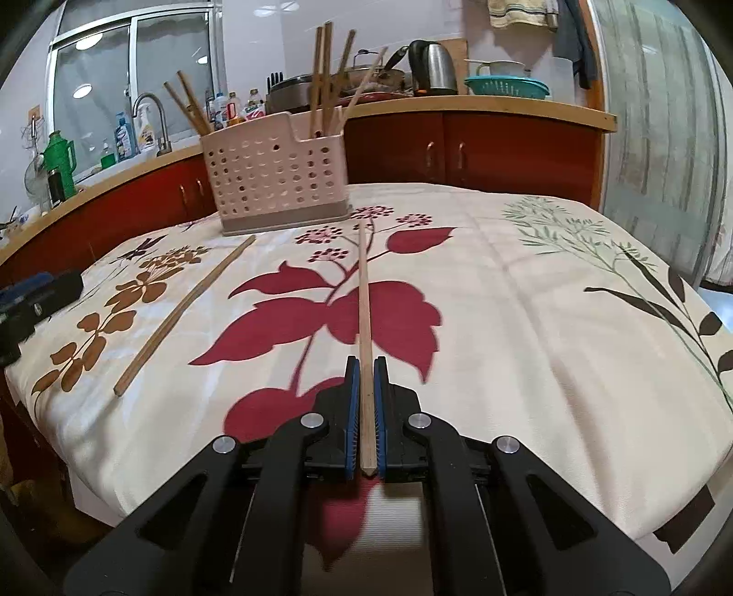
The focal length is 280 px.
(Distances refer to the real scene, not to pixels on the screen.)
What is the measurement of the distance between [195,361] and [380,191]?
42.3 centimetres

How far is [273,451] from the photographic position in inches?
2.56

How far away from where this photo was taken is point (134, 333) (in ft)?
0.603

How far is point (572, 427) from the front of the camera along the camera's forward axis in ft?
0.303

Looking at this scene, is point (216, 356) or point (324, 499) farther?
point (216, 356)

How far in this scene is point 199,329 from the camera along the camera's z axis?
0.595ft

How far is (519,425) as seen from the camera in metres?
0.102

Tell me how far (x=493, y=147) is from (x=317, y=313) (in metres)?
0.610

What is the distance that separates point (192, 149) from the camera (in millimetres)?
731

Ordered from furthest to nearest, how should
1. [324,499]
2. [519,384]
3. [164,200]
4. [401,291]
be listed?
[164,200] → [401,291] → [519,384] → [324,499]

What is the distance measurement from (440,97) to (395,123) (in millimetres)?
154

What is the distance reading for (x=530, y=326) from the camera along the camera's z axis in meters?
0.153

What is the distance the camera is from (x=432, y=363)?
5.54 inches

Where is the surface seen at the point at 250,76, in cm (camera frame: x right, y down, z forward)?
(-71.4, -133.3, 122.6)

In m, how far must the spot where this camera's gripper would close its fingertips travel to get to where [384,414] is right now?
0.042

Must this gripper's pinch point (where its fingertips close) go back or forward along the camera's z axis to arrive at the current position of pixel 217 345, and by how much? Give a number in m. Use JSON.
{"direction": "forward", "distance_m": 0.037}

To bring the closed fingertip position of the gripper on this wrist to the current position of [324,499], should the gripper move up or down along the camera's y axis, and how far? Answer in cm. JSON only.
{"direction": "down", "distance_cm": 4.0}

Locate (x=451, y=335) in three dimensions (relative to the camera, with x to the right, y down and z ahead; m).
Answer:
(0.048, 0.023, 0.156)

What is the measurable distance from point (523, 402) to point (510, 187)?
2.048 ft

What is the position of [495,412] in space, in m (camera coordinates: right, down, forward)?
(0.058, 0.053, 0.110)

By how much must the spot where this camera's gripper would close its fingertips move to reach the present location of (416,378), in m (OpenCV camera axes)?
(0.023, 0.005, 0.005)

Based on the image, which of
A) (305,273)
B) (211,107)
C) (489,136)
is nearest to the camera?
(305,273)

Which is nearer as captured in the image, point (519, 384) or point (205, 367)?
point (519, 384)

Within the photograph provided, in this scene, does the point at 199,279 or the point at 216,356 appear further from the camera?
the point at 199,279

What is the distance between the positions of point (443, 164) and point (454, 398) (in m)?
0.667

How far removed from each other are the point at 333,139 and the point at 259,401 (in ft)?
0.940

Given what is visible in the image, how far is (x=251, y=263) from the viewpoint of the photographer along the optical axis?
26.8 cm
